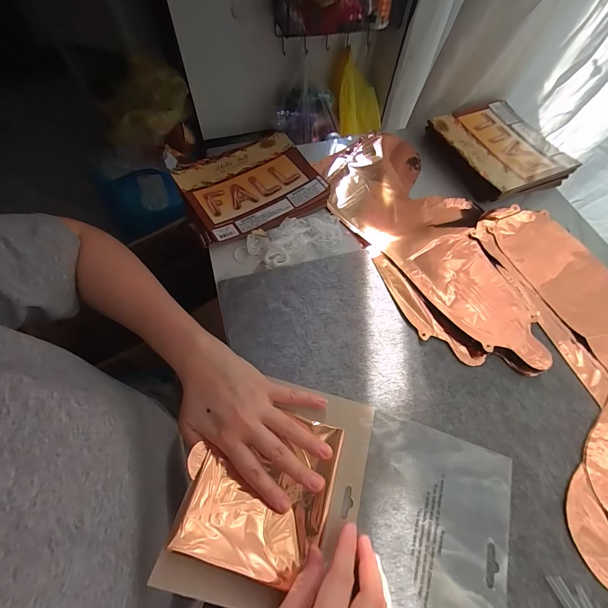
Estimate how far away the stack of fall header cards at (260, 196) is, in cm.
48.0
